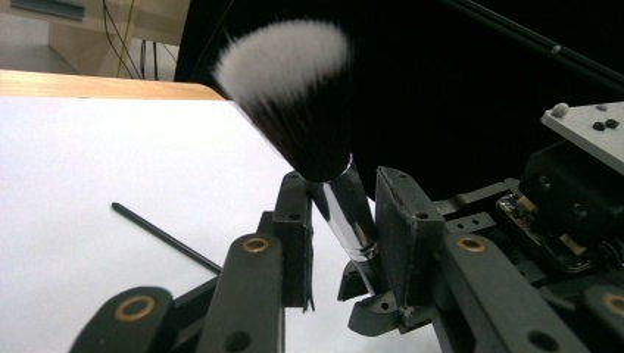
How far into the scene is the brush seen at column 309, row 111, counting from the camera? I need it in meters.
I'd say 0.073 m.

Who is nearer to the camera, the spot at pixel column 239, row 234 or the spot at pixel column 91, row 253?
The spot at pixel column 91, row 253 is closest.

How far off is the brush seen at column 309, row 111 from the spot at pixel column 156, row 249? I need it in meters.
Just about 0.230 m.

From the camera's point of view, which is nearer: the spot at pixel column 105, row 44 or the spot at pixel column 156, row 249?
The nearer one is the spot at pixel column 156, row 249.

